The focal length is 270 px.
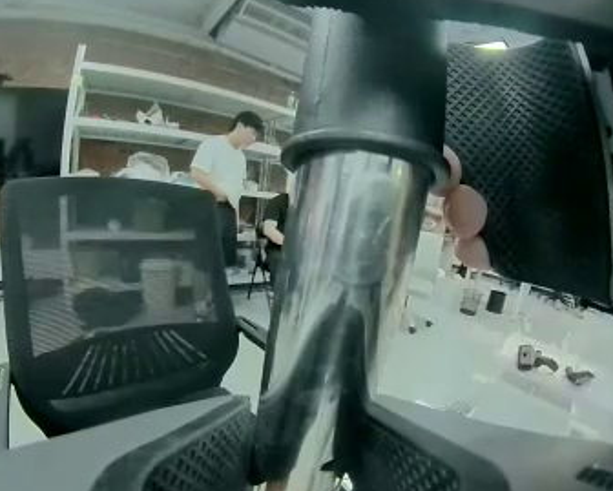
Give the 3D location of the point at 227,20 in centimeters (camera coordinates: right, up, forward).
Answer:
(-78.2, 229.8, 234.2)

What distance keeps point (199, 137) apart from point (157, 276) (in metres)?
2.011

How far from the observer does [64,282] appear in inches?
16.88

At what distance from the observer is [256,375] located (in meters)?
1.491

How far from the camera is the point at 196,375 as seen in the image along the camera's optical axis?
2.012 feet

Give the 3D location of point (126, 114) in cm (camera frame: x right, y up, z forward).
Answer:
(-172.5, 130.0, 227.3)

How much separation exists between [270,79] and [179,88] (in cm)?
144.4

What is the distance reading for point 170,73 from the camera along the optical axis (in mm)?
2467

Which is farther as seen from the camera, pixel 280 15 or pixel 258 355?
pixel 280 15

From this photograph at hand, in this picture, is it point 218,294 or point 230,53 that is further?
point 230,53

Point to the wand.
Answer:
(343,256)

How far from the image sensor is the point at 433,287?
2473mm

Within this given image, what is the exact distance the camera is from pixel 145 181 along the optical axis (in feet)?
1.920

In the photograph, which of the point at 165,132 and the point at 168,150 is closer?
the point at 165,132

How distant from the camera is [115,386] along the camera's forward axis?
1.556ft

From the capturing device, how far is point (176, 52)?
245.2 centimetres

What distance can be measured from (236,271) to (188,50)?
247.6 cm

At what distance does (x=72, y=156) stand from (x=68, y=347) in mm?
2459
